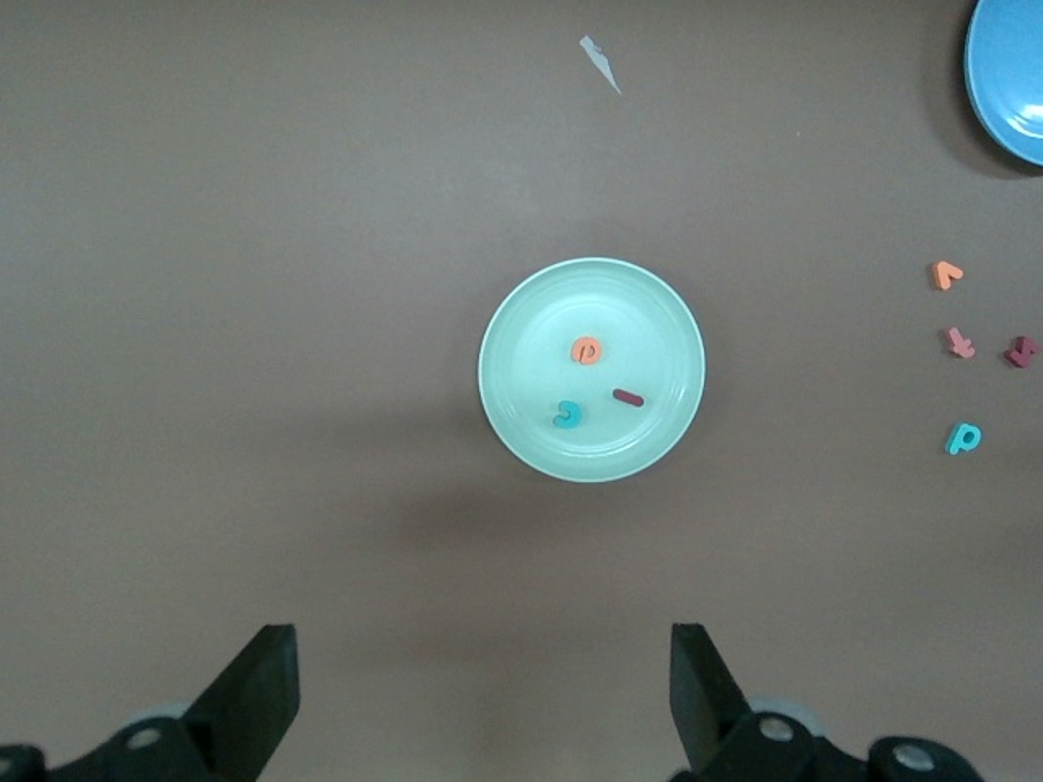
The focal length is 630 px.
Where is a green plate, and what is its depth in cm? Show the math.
Position in the image: (607, 300)
Opposite edges: (478, 369), (704, 369)
Span in the image = 704 - 478 = 226 px
Real span ≈ 19.7 cm
Distance from the camera = focal length * real span / span in the image = 630 * 19.7 / 226 = 54.9 cm
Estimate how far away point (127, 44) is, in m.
0.505
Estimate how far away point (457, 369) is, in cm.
56.6
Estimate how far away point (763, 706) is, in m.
0.642
